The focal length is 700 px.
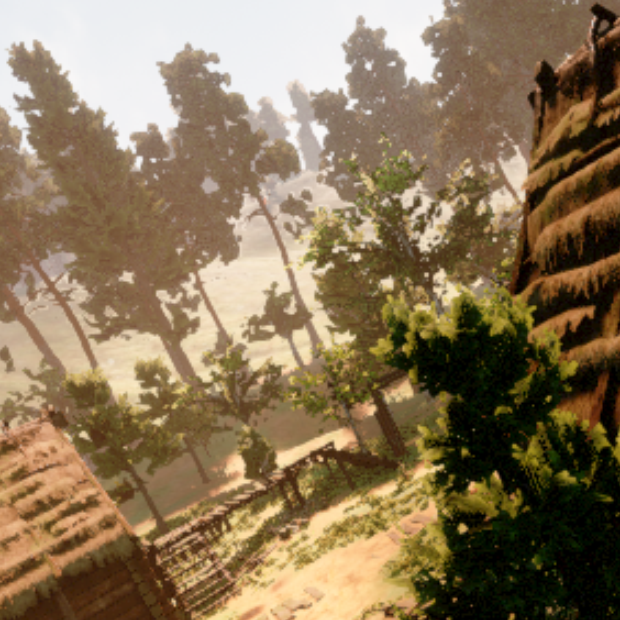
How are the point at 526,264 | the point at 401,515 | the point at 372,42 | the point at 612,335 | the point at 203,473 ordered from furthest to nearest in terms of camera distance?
the point at 372,42 > the point at 203,473 > the point at 401,515 > the point at 526,264 > the point at 612,335

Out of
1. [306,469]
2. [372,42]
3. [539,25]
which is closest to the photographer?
[306,469]

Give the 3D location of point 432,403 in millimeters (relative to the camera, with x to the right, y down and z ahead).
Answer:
(7370, 5473, 40369)

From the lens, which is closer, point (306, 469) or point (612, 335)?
point (612, 335)

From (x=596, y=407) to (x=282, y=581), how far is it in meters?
15.8

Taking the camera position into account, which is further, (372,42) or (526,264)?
(372,42)

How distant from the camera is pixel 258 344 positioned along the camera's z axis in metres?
78.9

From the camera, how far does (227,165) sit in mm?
67750

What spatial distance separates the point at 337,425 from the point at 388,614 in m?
36.4

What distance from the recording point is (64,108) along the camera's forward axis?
5944 cm

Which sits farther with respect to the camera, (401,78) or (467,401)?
(401,78)

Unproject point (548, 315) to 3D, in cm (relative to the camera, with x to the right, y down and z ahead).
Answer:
(308, 7, 862)

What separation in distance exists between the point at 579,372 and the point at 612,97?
3921 millimetres

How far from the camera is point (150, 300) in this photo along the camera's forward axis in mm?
61268

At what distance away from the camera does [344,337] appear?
73.0 meters

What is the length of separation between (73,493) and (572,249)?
18.2 metres

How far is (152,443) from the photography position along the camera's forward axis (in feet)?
116

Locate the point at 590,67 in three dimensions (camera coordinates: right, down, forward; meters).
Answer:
(3.93, -3.37, 9.42)

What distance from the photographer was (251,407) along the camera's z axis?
39556mm

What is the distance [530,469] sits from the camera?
585 cm

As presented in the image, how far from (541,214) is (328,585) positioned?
12.4 m

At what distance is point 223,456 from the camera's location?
4996 cm

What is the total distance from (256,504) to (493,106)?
44.2 meters
